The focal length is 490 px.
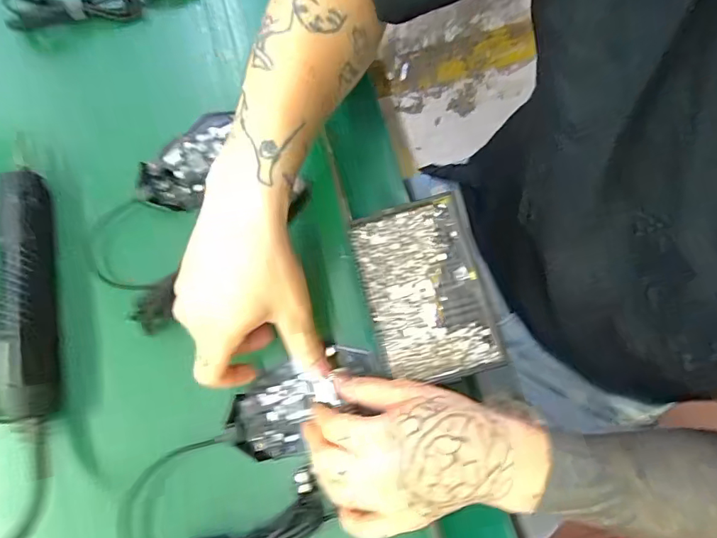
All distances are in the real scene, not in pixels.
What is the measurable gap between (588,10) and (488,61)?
45.99 inches

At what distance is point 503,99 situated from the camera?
1.274 m

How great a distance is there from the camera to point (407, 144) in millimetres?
1235

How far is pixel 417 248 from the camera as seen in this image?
0.385 metres

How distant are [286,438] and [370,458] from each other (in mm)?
98

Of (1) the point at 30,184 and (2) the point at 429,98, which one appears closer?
(1) the point at 30,184

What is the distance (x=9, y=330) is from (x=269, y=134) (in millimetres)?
249

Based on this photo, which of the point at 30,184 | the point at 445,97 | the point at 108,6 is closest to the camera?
the point at 30,184

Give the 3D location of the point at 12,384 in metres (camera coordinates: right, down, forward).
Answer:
(-0.250, 0.084, 0.364)

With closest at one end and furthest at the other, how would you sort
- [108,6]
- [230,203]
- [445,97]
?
[230,203] < [108,6] < [445,97]

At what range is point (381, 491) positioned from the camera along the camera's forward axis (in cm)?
30.1

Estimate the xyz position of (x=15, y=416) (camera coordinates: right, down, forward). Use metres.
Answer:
(-0.245, 0.106, 0.360)

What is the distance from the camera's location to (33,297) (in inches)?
15.26

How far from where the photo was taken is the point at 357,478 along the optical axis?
309 mm

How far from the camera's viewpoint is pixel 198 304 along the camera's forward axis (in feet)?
1.040

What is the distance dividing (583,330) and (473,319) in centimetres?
10.4

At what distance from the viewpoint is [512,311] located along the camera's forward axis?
498 mm

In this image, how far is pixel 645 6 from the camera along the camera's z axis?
201 millimetres

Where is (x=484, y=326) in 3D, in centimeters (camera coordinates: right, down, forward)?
(9.5, 4.3, 37.1)

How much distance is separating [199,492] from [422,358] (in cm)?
19.5

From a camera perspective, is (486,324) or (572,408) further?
(572,408)

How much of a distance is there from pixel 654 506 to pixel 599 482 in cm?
4.2

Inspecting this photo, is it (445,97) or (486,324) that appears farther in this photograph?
(445,97)
